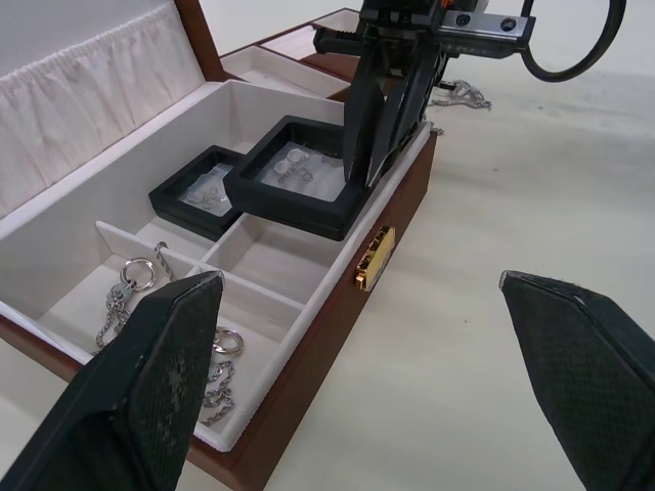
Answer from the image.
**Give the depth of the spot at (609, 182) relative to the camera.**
approximately 29.7 cm

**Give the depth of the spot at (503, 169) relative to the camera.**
approximately 31.5 cm

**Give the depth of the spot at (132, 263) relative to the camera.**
approximately 24.7 cm

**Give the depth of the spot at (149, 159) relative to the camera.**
approximately 27.1 cm

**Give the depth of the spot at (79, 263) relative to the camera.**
approximately 24.3 cm

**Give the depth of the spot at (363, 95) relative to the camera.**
approximately 20.3 cm

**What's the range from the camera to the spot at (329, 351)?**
approximately 20.0 cm

